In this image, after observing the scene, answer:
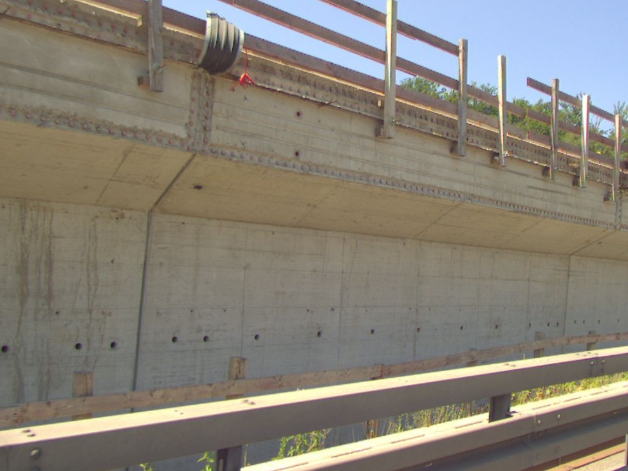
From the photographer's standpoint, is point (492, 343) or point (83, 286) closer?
point (83, 286)

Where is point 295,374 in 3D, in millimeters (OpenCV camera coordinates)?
(-264, 1886, 8941)

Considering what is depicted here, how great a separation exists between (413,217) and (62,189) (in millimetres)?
5192

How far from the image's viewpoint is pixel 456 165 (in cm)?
969

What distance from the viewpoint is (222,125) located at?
7067 millimetres

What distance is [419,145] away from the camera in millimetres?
9132

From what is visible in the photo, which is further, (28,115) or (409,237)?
(409,237)

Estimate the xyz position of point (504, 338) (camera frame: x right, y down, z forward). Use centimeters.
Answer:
(372, 194, 1229)

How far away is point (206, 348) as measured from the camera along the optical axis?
26.4ft

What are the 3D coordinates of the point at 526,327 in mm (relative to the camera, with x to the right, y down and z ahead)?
(4330, 1814, 12790)

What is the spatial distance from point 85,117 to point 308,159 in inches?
106

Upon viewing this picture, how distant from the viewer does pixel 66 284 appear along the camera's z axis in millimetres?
6978

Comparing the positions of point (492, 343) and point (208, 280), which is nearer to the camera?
point (208, 280)

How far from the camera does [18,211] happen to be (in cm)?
668

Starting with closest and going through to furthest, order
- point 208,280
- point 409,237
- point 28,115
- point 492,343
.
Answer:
1. point 28,115
2. point 208,280
3. point 409,237
4. point 492,343

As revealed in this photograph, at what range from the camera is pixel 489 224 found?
11144mm

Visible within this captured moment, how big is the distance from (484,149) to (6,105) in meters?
6.99

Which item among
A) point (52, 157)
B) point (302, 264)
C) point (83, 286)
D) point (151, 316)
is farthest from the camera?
point (302, 264)

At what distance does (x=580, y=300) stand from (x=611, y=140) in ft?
11.8

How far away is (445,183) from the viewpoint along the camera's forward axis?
375 inches

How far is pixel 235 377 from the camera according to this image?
834 centimetres

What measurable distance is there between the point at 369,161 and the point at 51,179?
12.7 ft

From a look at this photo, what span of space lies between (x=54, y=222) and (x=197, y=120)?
1851 millimetres
